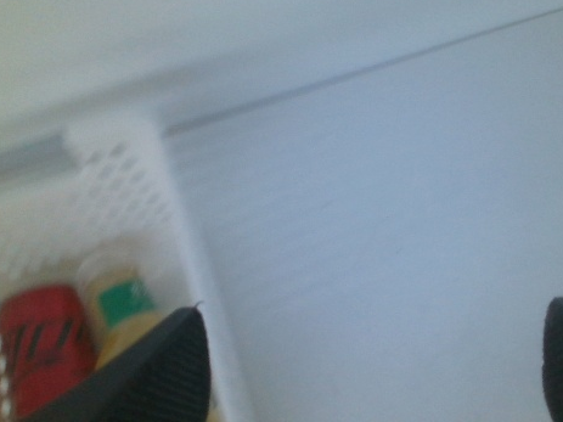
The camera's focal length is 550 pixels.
What forward advance puts the fingertips level with the can in mm?
230 mm

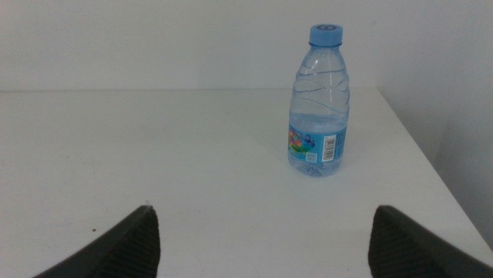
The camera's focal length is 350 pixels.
What forward advance puts the fingertips level with the bottle in mm?
248 mm

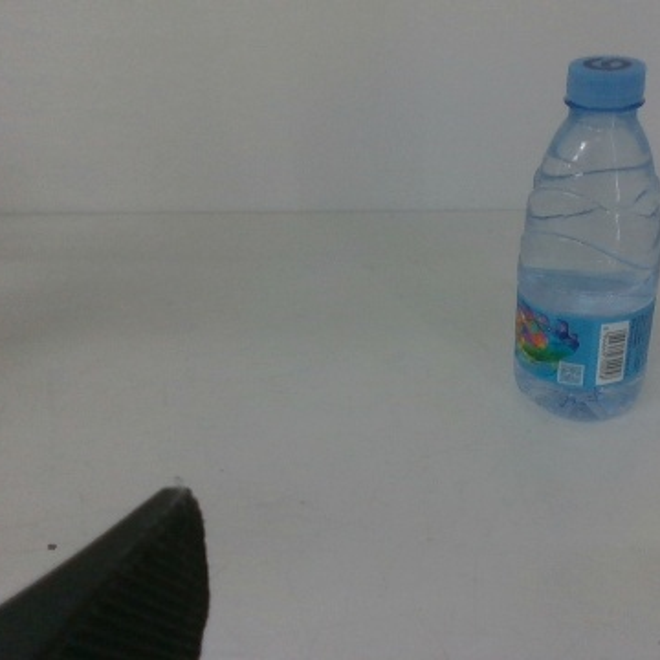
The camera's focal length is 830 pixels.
What forward advance puts the fingertips level with the bottle located at (591, 239) in mm?
248 mm

